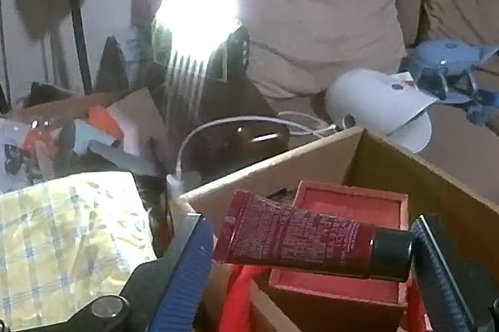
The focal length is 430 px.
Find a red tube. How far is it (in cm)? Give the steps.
Position in the image: (306, 245)
Endpoints: (309, 272), (323, 213)
Span in pixels = √((323 − 309)² + (272 − 213)²) = 61 px
Physical span ≈ 1.7 cm
Distance = focal length × physical span / span in pixels = 430 × 1.7 / 61 = 12.0 cm
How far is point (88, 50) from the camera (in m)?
1.045
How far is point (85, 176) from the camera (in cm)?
40.3
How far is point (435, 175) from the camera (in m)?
0.417
